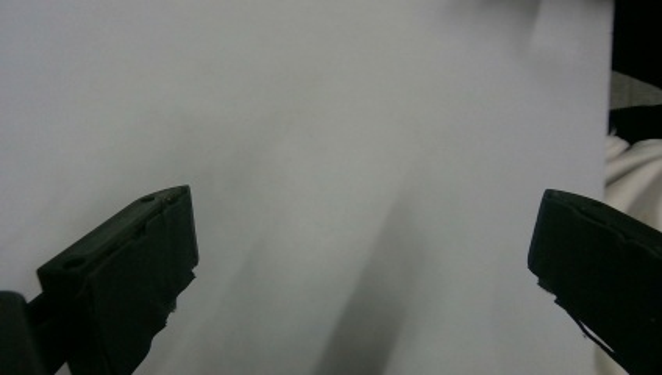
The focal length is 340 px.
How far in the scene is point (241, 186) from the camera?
13.9 cm

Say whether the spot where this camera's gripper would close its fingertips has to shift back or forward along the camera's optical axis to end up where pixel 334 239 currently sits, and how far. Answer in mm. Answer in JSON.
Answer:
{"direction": "forward", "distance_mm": 26}

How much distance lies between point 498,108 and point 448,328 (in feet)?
0.435

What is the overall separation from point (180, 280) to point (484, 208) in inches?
5.55

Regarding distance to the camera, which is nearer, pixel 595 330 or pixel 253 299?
pixel 595 330

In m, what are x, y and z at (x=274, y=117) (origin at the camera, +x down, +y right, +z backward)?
(-0.032, -0.027, -0.158)

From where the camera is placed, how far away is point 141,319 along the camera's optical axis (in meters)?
0.066

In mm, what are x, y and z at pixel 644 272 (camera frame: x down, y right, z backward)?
(16, 57, -62)

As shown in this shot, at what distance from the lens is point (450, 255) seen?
14.9cm

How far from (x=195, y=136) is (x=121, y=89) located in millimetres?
39

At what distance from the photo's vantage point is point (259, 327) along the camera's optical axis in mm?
118

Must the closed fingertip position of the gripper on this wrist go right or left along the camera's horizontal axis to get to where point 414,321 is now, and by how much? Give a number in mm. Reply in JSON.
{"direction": "right", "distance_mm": 23}

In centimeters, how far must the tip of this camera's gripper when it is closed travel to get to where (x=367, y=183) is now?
4.3

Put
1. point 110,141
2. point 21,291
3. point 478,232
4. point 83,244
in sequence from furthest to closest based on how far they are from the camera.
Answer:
point 478,232, point 110,141, point 21,291, point 83,244

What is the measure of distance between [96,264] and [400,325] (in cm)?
10.7

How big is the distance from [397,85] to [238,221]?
0.376 ft

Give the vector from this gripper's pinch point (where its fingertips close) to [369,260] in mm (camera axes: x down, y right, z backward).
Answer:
(22, 6, -26)

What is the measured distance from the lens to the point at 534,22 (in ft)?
0.822

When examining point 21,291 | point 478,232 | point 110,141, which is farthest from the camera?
point 478,232

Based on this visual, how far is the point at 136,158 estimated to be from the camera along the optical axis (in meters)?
0.133

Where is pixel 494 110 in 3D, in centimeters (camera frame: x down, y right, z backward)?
(-4.6, 9.6, -19.8)

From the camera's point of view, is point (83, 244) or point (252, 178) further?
point (252, 178)

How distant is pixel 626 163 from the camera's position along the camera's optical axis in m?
0.268

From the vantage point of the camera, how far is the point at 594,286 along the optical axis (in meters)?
0.070

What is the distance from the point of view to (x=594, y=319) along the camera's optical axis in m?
0.071

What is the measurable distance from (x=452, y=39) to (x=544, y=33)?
0.085 meters
